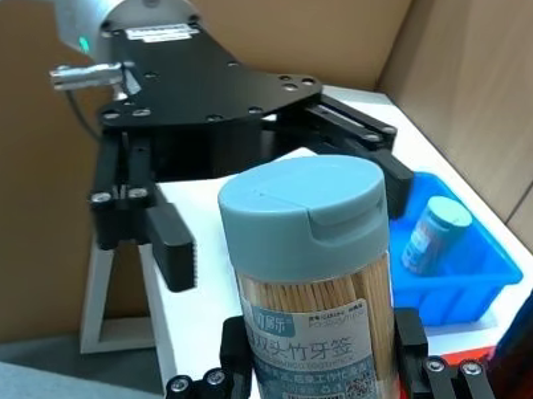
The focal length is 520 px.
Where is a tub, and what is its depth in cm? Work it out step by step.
Location: (306, 302)
Endpoints: (240, 302), (390, 293)
Size in pixels = √((390 - 240)² + (302 - 293)²) = 150 px
True size ≈ 4.0 cm
Distance from the camera = focal length × true size / size in pixels = 520 × 4.0 / 150 = 13.9 cm
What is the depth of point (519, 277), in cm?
50.9
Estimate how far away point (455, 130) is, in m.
0.83
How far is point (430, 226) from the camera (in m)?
0.54
